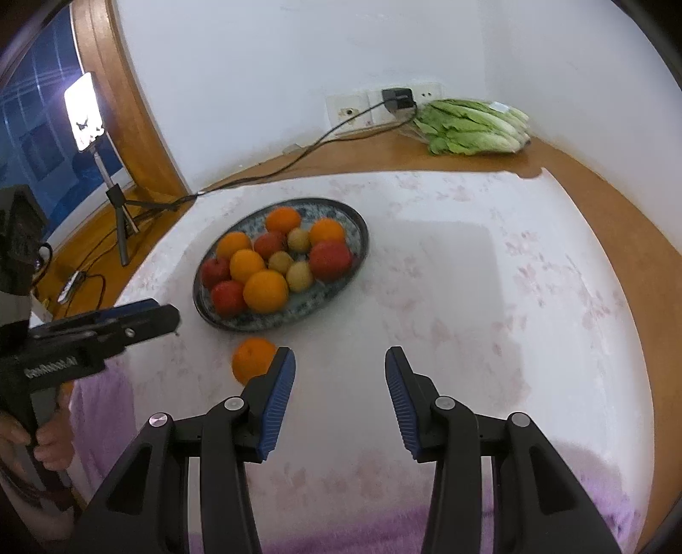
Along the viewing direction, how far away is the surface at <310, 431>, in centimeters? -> 14.6 centimeters
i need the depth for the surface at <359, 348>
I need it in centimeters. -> 17.8 centimeters
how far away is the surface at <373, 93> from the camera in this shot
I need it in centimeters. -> 43.1 centimeters
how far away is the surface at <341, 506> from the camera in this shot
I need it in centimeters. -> 11.1 centimeters
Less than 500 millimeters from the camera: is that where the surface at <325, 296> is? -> Yes
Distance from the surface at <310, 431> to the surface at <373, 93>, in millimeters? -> 573 millimeters
